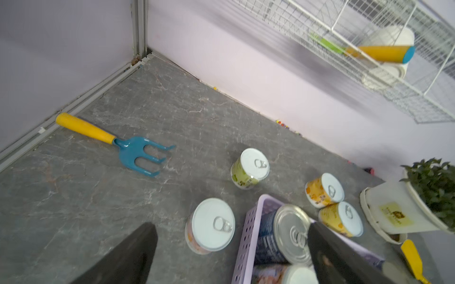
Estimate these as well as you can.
Input: lateral offset of the blue garden fork at (131, 146) from the end effector's fingertips.
Output: 8.1 in left.
Input: how much further forward from the gripper tips to the blue garden fork at (131, 146)
Output: 9.2 in.
